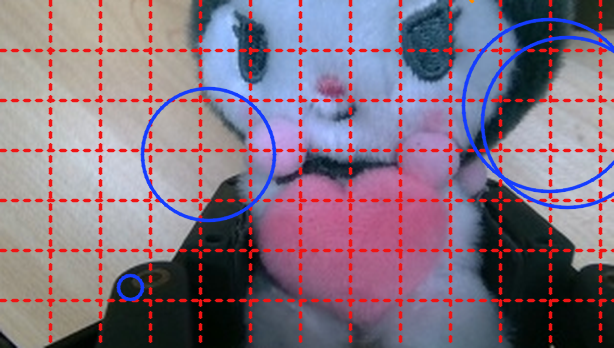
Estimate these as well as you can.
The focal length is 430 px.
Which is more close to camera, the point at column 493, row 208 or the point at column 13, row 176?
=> point at column 493, row 208
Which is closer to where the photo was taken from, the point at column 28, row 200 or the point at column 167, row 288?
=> point at column 167, row 288
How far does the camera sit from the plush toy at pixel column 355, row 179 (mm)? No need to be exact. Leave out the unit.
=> 79
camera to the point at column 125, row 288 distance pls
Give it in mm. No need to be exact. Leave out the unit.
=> 69
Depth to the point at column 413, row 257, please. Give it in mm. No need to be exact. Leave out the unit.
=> 73
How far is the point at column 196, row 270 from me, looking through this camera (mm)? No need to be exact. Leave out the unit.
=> 76
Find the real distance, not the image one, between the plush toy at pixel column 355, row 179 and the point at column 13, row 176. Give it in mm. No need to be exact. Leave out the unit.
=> 168
